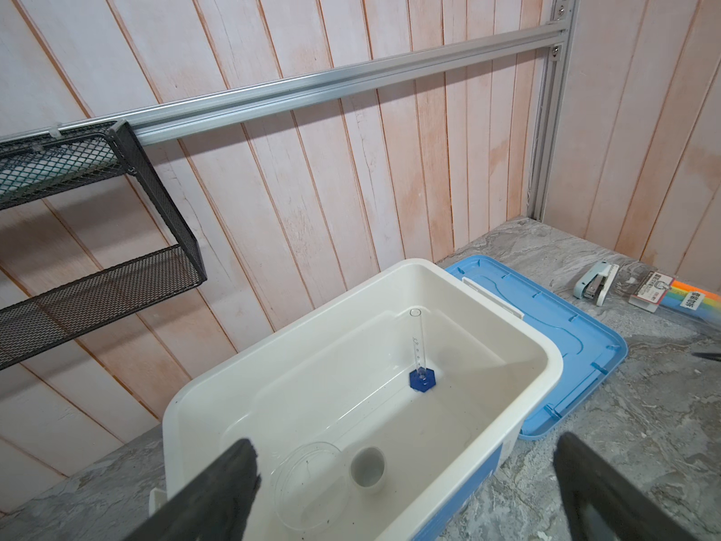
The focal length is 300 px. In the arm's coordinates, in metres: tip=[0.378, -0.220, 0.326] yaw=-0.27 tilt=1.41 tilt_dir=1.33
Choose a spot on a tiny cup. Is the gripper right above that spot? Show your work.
Tiny cup: at (368, 468)
Spot straight below the gripper: below the image
Gap right in the image: about -0.081 m
Gap up in the image: about 0.124 m
Image right, in the arm's axes = (cos(yaw), sin(yaw)) = (cos(-0.27), sin(-0.27)) = (0.964, -0.267)
Image up, in the arm's axes = (-sin(yaw), cos(yaw)) = (0.267, 0.964)
Move = gap right * image right + gap up * image up = -0.081 * (0.964, -0.267) + 0.124 * (0.267, 0.964) = (-0.045, 0.141) m
Target = tip + move = (0.378, -0.220) + (-0.045, 0.141) = (0.333, -0.079) m
Length of the move = sqrt((-0.045)^2 + 0.141^2) = 0.148 m
Lined up (within 0.02 m)? 0.148 >= 0.02, so no
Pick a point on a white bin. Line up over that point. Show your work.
White bin: at (491, 311)
Spot straight below the gripper: below the image
Gap right in the image: about 0.079 m
Gap up in the image: about 0.200 m
Image right, in the arm's axes = (cos(yaw), sin(yaw)) = (cos(-0.27), sin(-0.27)) = (0.964, -0.267)
Image up, in the arm's axes = (-sin(yaw), cos(yaw)) = (0.267, 0.964)
Move = gap right * image right + gap up * image up = 0.079 * (0.964, -0.267) + 0.200 * (0.267, 0.964) = (0.130, 0.172) m
Target = tip + move = (0.378, -0.220) + (0.130, 0.172) = (0.508, -0.048) m
Length of the move = sqrt(0.130^2 + 0.172^2) = 0.216 m
Lined up before the move (within 0.02 m)? 0.216 >= 0.02, so no
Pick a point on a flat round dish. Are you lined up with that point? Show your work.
Flat round dish: at (308, 487)
Spot straight below the gripper: below the image
Gap right in the image: about -0.163 m
Gap up in the image: about 0.120 m
Image right, in the arm's axes = (cos(yaw), sin(yaw)) = (cos(-0.27), sin(-0.27)) = (0.964, -0.267)
Image up, in the arm's axes = (-sin(yaw), cos(yaw)) = (0.267, 0.964)
Move = gap right * image right + gap up * image up = -0.163 * (0.964, -0.267) + 0.120 * (0.267, 0.964) = (-0.125, 0.159) m
Target = tip + move = (0.378, -0.220) + (-0.125, 0.159) = (0.253, -0.061) m
Length of the move = sqrt((-0.125)^2 + 0.159^2) = 0.202 m
Lined up (within 0.02 m)? 0.202 >= 0.02, so no
